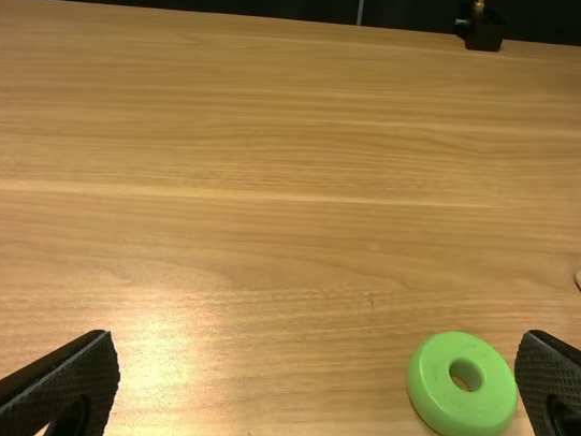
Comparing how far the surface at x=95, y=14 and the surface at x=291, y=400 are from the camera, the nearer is the surface at x=291, y=400.
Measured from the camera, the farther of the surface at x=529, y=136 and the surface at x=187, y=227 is the surface at x=529, y=136.
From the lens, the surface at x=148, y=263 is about 26.0cm away.
